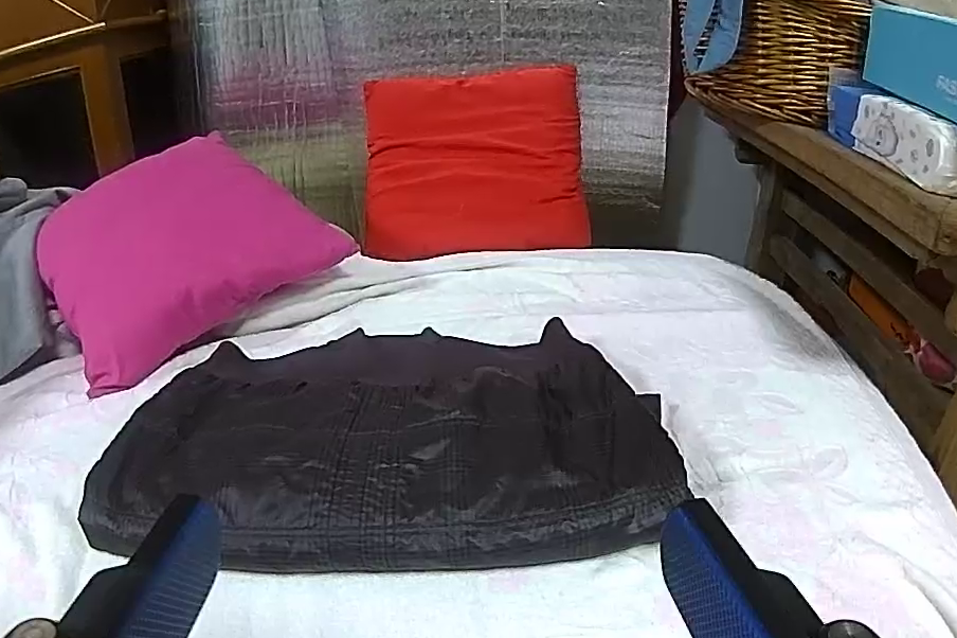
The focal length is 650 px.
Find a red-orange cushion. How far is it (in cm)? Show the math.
Location: (471, 159)
Opposite edges: (366, 171), (582, 155)
Size in the image = sqrt((582 - 366)**2 + (171 - 155)**2) = 217 px
Physical size ~ 38.7 cm
Depth = focal length * physical size / size in the image = 650 * 38.7 / 217 = 115.9 cm
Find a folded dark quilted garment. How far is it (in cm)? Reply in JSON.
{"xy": [394, 455], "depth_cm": 50.4}
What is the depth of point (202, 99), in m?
1.227
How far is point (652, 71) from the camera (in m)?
1.109
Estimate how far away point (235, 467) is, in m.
0.496
